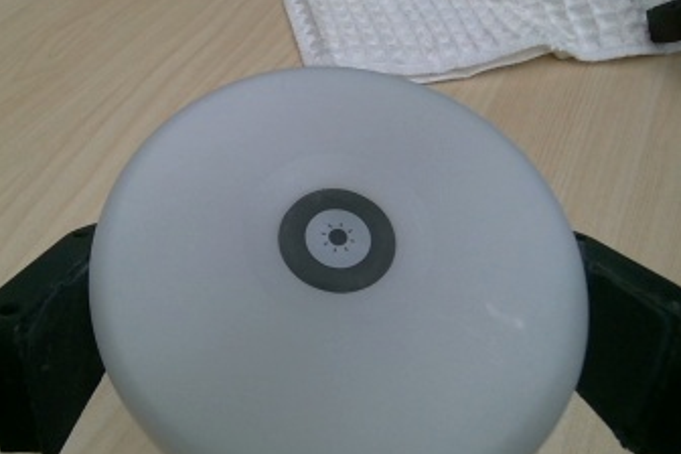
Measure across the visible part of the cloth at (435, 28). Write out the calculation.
Actual size: about 21.2 cm
Edge pixels: (294, 28), (645, 28)
Apparent size = 645 - 294 = 351 px
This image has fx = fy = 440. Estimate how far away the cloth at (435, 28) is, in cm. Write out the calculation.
Distance = focal length * actual size / apparent size = 440 * 21.2 / 351 = 26.6 cm
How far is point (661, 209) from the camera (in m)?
0.215
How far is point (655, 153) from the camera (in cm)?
23.2
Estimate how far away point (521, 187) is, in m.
0.070
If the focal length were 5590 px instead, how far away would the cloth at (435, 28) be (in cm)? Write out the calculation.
Distance = focal length * actual size / apparent size = 5590 * 21.2 / 351 = 337.6 cm
